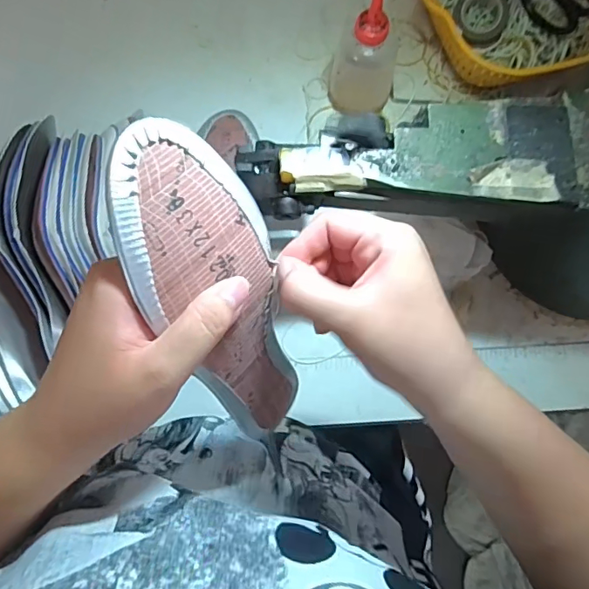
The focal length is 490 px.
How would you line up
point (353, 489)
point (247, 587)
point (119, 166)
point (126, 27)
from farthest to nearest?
point (126, 27), point (353, 489), point (247, 587), point (119, 166)

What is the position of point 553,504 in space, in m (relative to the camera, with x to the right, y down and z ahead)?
(0.129, 0.103, 0.257)

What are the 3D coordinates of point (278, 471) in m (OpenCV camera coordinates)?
(-0.012, 0.131, 0.388)

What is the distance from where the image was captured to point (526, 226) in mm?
463

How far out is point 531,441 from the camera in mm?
261

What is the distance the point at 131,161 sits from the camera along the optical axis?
0.721 ft

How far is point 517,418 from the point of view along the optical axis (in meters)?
0.265

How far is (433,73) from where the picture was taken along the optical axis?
521mm

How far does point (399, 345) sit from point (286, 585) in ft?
0.385

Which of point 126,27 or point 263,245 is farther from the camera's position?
point 126,27

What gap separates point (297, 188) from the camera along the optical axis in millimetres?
330

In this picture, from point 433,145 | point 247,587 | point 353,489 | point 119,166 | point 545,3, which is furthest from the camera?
point 545,3

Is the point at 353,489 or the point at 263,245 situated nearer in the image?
the point at 263,245

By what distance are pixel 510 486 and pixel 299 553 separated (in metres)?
0.112

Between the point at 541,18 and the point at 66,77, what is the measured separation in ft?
1.618

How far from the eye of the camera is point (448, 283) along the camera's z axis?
0.501 metres

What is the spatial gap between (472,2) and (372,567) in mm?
507

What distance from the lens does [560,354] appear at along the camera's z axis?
1.653 ft

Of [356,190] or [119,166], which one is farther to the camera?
[356,190]

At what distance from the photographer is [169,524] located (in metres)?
0.260

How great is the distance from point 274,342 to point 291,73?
34.3 cm

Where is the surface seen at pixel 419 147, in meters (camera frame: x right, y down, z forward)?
(0.085, -0.101, 0.328)

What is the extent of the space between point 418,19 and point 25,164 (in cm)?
43.3
